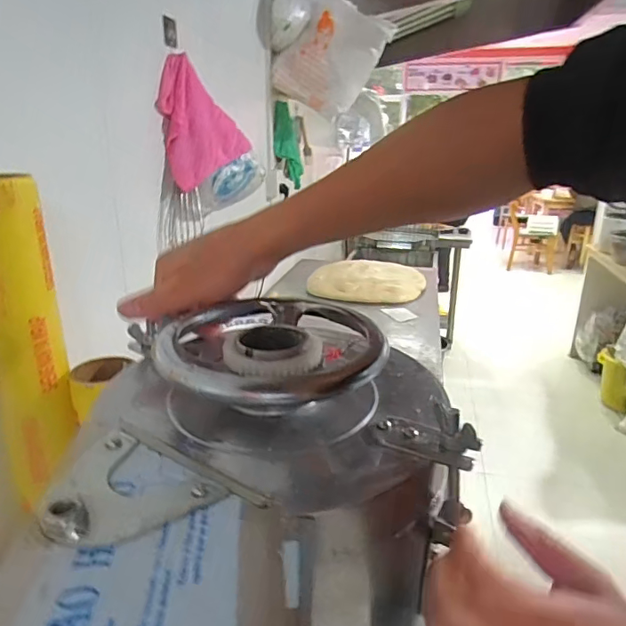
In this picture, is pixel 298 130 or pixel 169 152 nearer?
pixel 169 152

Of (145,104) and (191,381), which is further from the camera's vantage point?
(145,104)

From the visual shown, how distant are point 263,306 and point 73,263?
949mm

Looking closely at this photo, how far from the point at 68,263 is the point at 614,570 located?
6.345 feet

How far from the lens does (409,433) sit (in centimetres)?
30.1

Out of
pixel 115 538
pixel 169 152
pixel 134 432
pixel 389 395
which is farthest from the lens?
pixel 169 152

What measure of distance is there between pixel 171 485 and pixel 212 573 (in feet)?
0.205

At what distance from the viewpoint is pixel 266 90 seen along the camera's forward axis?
161.1 cm

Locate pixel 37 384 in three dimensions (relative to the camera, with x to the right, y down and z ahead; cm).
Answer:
(-35.3, 9.2, 64.1)

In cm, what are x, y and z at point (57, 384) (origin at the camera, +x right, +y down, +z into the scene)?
(-33.4, 9.3, 65.3)

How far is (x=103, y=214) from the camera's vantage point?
1.234 m

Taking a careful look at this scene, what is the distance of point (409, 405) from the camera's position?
342 mm

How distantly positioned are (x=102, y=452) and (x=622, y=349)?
2.554 metres

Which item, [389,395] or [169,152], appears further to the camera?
[169,152]

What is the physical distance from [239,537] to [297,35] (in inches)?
61.12

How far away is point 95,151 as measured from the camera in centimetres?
127.5

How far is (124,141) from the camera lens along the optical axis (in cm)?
124.5

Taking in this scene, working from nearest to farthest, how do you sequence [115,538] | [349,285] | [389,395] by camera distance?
[115,538]
[389,395]
[349,285]

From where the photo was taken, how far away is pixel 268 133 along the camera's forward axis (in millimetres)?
1727

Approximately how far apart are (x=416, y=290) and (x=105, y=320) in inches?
40.75

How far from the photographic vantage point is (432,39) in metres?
2.187

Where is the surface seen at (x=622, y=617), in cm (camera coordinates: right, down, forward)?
(15.9, 15.6, 25.6)

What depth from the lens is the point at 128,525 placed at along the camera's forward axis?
0.234 m
